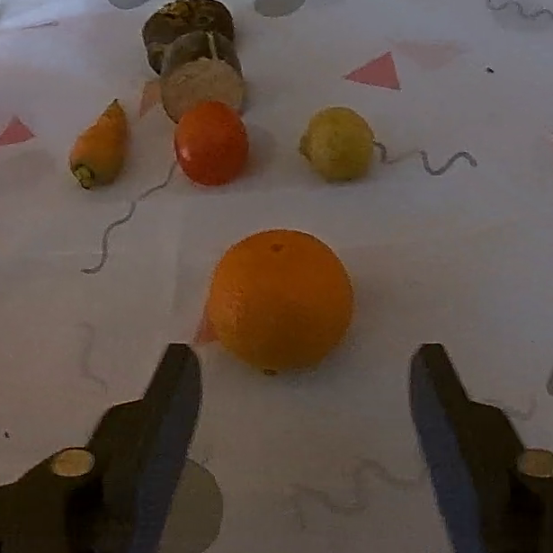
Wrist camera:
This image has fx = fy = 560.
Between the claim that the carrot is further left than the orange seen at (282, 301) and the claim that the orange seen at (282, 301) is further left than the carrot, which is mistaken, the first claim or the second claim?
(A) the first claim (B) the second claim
B

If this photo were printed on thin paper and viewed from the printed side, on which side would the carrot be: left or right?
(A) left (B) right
A

